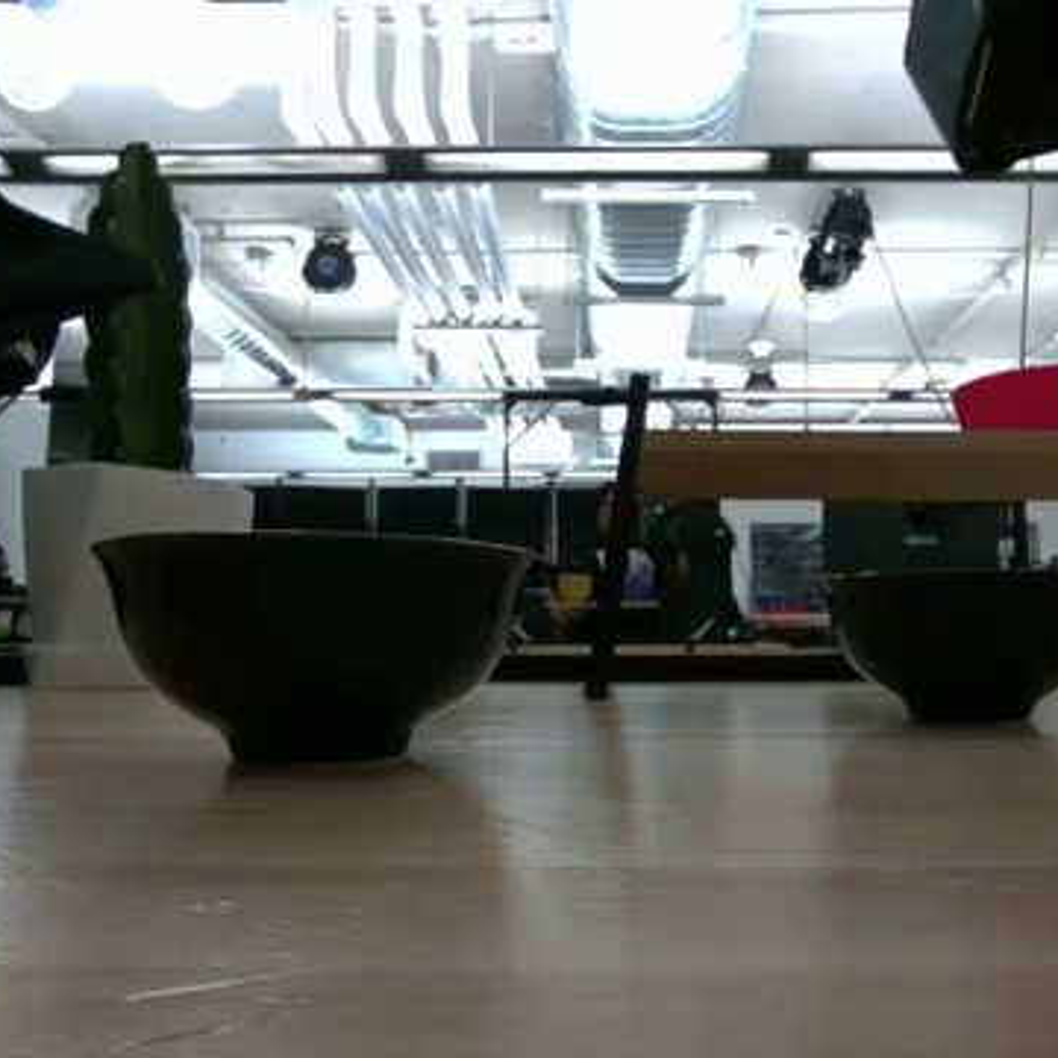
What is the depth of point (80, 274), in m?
0.39
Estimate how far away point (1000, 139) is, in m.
0.20
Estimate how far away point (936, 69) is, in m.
0.19
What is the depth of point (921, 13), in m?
0.19
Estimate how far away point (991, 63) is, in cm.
18.1
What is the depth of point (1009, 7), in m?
0.17
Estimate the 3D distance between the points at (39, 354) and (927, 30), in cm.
45.2
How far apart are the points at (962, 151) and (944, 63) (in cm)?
1.7
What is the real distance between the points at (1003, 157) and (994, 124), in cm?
0.9
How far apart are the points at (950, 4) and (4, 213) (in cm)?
37.3
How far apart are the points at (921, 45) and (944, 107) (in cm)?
1.5
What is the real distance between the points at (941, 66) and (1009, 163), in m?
0.03
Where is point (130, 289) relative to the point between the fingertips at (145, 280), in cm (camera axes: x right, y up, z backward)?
-0.4, -0.5, 0.5
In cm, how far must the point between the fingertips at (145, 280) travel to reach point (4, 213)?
5.5
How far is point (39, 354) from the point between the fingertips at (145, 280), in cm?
11.2
